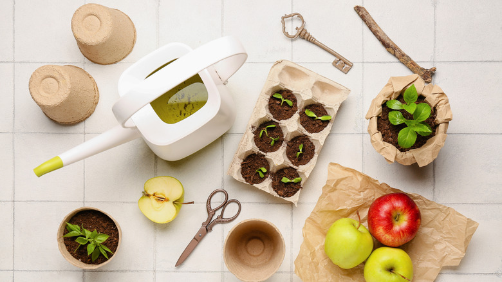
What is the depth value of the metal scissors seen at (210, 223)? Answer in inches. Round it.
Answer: Roughly 31 in from the viewpoint.
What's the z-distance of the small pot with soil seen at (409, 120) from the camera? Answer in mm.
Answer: Its depth is about 704 mm.
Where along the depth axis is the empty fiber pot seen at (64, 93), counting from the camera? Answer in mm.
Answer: That's 740 mm.
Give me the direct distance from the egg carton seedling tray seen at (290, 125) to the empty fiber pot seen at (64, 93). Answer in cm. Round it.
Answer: My estimate is 32 cm.
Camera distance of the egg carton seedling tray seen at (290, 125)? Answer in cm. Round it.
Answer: Depth: 78 cm.
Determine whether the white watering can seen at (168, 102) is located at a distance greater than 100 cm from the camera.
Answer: No.
